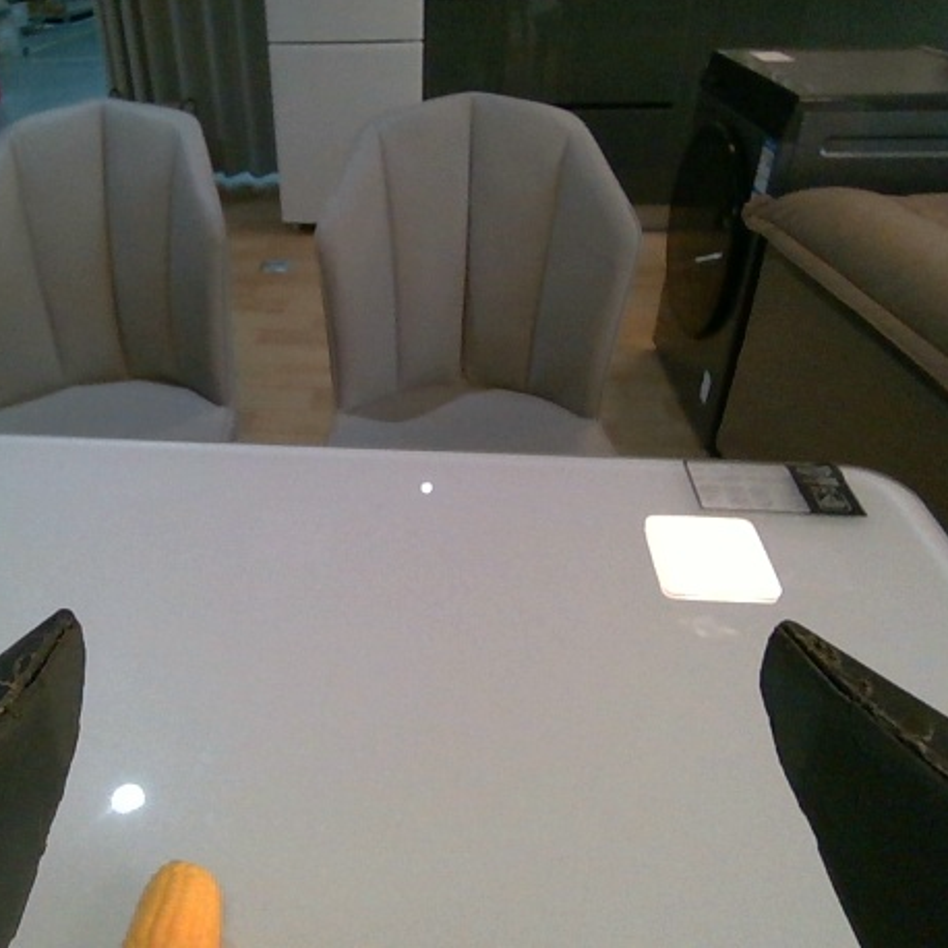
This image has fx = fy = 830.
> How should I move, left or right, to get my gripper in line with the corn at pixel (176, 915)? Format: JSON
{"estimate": "left"}
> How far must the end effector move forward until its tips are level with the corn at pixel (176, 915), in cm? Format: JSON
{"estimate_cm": 14.0}
